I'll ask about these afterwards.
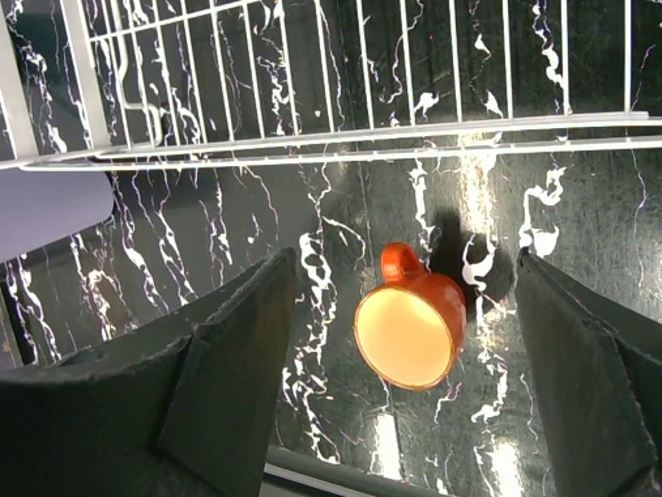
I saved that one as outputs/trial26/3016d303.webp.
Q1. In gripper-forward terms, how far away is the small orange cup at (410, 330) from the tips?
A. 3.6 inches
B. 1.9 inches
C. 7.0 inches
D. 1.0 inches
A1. B

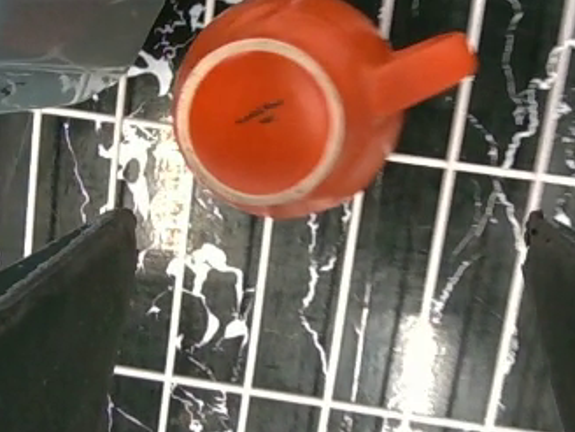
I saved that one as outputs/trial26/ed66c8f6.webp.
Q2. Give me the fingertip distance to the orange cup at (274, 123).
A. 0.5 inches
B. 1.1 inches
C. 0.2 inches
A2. B

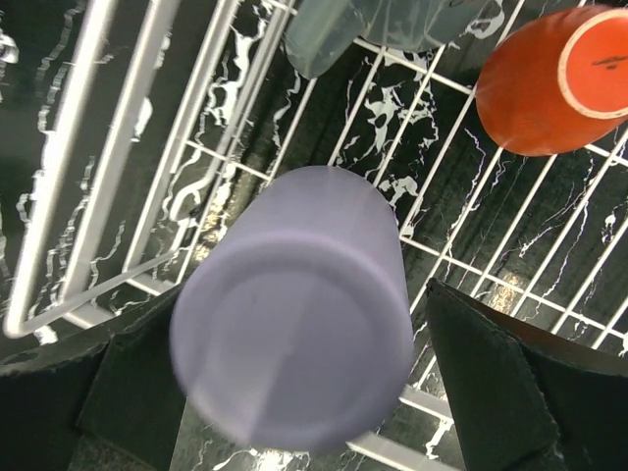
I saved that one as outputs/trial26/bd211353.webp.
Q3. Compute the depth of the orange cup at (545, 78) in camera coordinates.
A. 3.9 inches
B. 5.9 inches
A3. B

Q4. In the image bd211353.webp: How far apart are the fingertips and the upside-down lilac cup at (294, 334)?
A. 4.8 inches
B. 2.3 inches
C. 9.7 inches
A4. B

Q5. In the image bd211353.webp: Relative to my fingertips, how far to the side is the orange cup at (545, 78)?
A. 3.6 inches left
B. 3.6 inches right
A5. B

